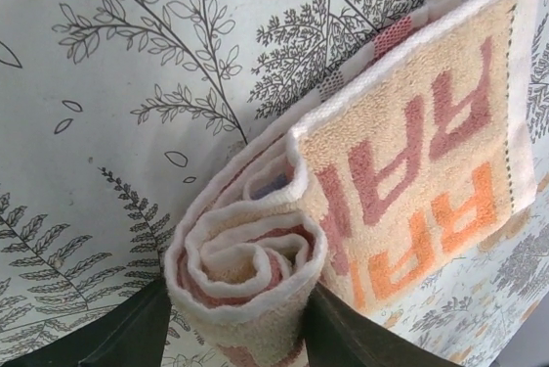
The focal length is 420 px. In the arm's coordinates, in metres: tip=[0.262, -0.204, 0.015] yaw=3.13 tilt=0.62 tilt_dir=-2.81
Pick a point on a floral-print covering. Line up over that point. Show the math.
Floral-print covering: pixel (39, 115)
Going straight down, the gripper lands at: (233, 287)
Error right in the image ≈ -0.044 m
Error up in the image ≈ 0.068 m
Image right, in the arm's axes = (cos(yaw), sin(yaw)) = (cos(3.13), sin(3.13)) = (-1.000, 0.012)
Image up, in the arm's axes = (-sin(yaw), cos(yaw)) = (-0.012, -1.000)
Move = error right * image right + error up * image up = -0.044 * (-1.000, 0.012) + 0.068 * (-0.012, -1.000) = (0.043, -0.069) m
New position = tip + move = (0.262, -0.204) + (0.043, -0.069) = (0.305, -0.273) m
Length of the move = sqrt(0.043^2 + (-0.069)^2) = 0.081 m
Lined up before the move (within 0.02 m)? 0.081 >= 0.02, so no
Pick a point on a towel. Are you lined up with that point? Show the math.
Towel: pixel (381, 178)
Going straight down, the gripper lands at: (233, 287)
Error right in the image ≈ 0.067 m
Error up in the image ≈ 0.023 m
Image right, in the arm's axes = (cos(yaw), sin(yaw)) = (cos(3.13), sin(3.13)) = (-1.000, 0.012)
Image up, in the arm's axes = (-sin(yaw), cos(yaw)) = (-0.012, -1.000)
Move = error right * image right + error up * image up = 0.067 * (-1.000, 0.012) + 0.023 * (-0.012, -1.000) = (-0.067, -0.022) m
New position = tip + move = (0.262, -0.204) + (-0.067, -0.022) = (0.195, -0.226) m
Length of the move = sqrt((-0.067)^2 + (-0.022)^2) = 0.071 m
Lined up (within 0.02 m)? 0.071 >= 0.02, so no
